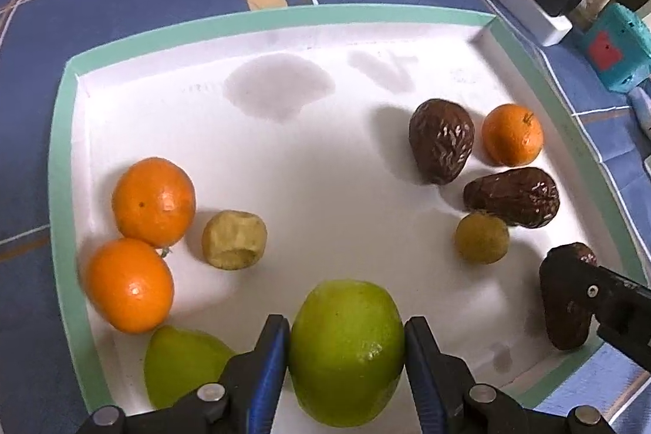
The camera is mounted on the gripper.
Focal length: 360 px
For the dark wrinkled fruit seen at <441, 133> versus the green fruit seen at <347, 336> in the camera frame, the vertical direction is up.
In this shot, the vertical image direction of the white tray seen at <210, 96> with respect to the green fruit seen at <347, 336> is up.
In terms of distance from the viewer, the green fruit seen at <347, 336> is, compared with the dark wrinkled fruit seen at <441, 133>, closer.
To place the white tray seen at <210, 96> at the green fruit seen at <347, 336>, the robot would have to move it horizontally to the right in the image.
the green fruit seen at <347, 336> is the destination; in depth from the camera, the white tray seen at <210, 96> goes closer
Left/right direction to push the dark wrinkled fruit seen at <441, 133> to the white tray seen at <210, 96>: left.
